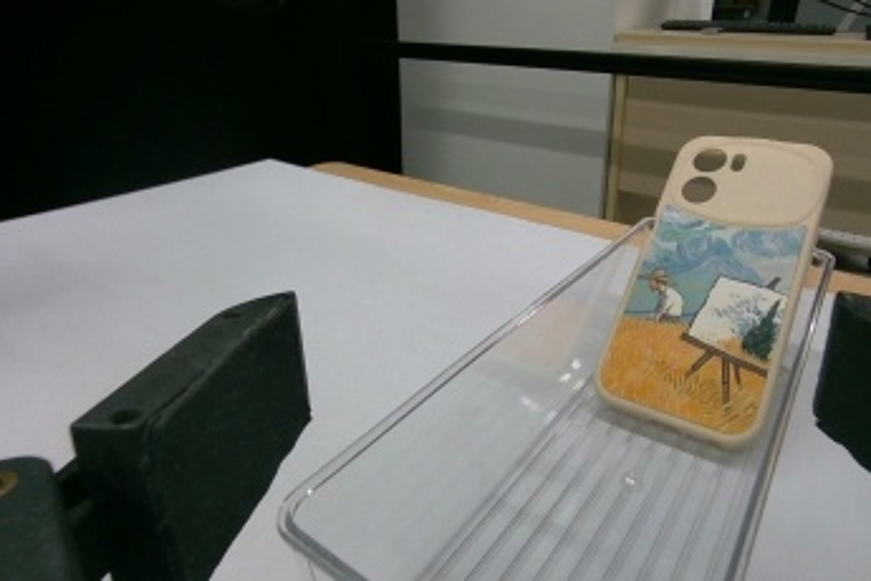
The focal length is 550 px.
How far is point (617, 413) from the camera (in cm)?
26.7
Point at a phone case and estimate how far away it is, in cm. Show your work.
Location: (710, 299)
Edges: (645, 253), (793, 305)
Size in the image = sqrt((793 - 645)^2 + (305 - 253)^2) = 157 px
Real size: about 7.5 cm
Depth = focal length * real size / size in the image = 550 * 7.5 / 157 = 26.3 cm
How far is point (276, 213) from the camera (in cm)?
53.4
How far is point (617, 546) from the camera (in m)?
0.20
